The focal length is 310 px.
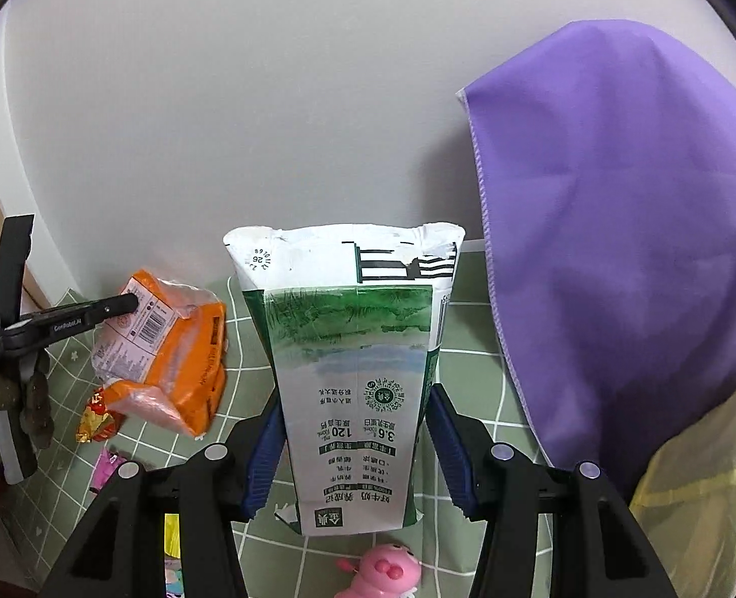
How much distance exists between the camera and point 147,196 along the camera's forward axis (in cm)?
23.1

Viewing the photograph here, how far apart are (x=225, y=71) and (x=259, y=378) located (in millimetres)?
241

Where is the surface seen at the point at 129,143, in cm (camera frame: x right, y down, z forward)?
(-21.3, -14.5, 19.4)

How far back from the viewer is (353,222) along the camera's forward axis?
0.792ft

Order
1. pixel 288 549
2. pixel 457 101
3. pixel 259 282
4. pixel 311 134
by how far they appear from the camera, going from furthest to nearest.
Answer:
pixel 311 134 → pixel 457 101 → pixel 288 549 → pixel 259 282

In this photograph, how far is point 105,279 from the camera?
304mm

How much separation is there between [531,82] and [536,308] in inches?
5.15

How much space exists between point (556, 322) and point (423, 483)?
12.5 centimetres

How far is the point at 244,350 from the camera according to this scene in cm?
25.6

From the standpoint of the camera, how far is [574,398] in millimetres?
179

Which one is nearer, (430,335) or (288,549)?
(430,335)

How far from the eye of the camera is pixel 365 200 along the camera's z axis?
229 mm

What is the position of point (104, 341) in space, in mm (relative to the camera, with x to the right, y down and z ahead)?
(-253, 37, 218)

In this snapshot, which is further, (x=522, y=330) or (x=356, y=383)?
(x=522, y=330)

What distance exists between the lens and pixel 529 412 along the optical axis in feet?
0.556

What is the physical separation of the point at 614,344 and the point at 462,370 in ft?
0.359

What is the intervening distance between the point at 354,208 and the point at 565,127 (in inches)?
6.37

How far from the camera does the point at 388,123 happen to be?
0.620ft

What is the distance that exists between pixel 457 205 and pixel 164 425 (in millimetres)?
289

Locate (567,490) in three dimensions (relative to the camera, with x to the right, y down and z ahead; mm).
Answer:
(55, 51, 60)

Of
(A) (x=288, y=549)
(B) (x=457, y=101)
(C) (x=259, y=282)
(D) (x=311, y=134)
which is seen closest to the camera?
(C) (x=259, y=282)

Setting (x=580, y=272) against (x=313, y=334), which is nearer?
(x=313, y=334)

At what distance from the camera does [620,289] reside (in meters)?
0.143
